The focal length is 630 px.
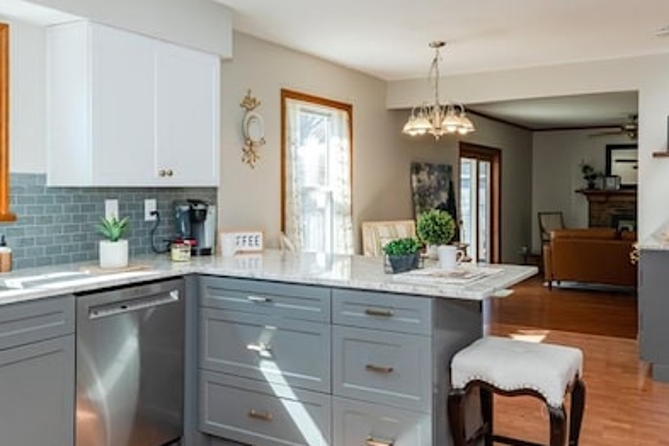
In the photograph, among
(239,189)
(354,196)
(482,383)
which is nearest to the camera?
(482,383)

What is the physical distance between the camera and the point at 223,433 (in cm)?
318

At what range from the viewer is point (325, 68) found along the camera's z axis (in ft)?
17.9

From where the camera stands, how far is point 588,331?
6023 millimetres

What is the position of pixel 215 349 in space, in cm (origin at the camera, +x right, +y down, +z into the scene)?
(-60, 64, 320)

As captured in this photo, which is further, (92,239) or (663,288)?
(663,288)

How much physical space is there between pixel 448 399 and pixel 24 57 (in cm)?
257

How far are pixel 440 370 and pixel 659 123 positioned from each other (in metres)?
3.65

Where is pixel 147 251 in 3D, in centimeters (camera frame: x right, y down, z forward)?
(-112, 17, 376)

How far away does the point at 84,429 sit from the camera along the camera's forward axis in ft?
8.90

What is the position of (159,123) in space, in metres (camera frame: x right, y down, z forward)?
(-0.97, -0.55, 3.45)

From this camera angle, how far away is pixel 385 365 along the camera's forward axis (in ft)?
8.81

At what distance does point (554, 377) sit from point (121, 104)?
7.93ft

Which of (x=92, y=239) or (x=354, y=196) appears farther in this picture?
(x=354, y=196)

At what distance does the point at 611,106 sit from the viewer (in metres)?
7.74

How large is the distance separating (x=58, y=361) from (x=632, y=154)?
405 inches

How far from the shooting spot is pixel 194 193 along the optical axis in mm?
4131

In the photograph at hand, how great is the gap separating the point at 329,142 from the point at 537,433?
3.10 meters

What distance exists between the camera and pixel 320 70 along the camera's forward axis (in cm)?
539

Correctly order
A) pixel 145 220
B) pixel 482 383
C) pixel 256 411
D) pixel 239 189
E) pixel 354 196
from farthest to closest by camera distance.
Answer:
pixel 354 196 > pixel 239 189 > pixel 145 220 > pixel 256 411 > pixel 482 383

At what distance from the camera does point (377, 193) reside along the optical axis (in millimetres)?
6275

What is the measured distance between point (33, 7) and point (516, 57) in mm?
3807

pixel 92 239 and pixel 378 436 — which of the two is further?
pixel 92 239
